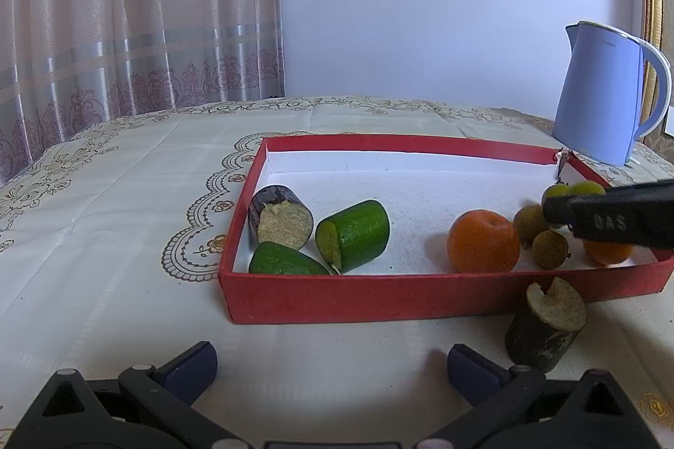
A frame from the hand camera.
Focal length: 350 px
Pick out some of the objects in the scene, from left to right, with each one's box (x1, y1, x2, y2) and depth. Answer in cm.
1. green cucumber piece: [248, 241, 329, 275]; 16.0 cm
2. brown vegetable piece: [248, 185, 314, 250]; 19.1 cm
3. green cucumber piece: [315, 200, 390, 273]; 18.0 cm
4. orange fruit: [447, 209, 520, 273]; 17.8 cm
5. brown vegetable piece: [505, 277, 587, 373]; 13.5 cm
6. small brown fruit: [513, 204, 550, 243]; 21.4 cm
7. small brown fruit: [532, 230, 570, 270]; 19.4 cm
8. orange fruit: [583, 240, 634, 266]; 19.2 cm

